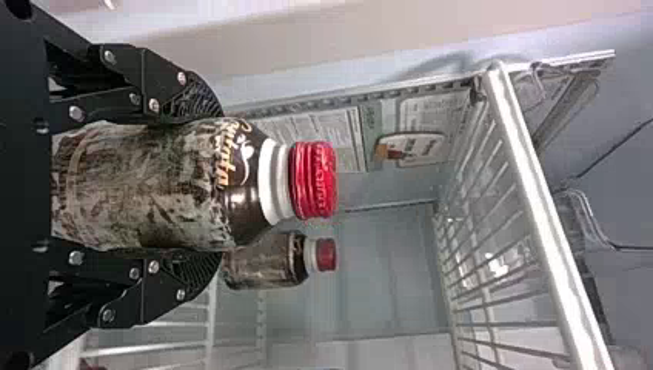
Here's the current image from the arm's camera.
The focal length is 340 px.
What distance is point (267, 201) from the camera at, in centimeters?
13.7 centimeters.
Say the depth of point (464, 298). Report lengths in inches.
16.9 inches.
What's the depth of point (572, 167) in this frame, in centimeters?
43.8 centimeters.
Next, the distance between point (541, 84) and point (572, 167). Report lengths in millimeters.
227 millimeters.
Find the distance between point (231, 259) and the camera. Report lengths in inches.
14.8 inches.
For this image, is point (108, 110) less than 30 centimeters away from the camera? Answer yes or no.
Yes.
